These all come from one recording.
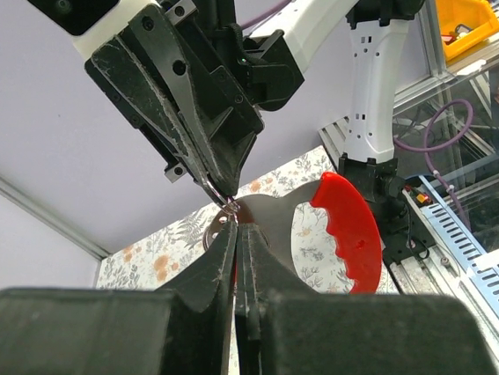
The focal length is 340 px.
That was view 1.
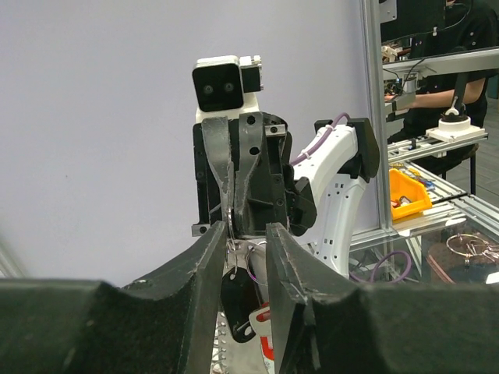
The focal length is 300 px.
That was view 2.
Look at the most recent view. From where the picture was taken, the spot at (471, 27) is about 1174 millimeters away.
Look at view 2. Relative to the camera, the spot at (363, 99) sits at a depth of 738 millimeters.
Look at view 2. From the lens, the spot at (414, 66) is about 885 millimeters away.
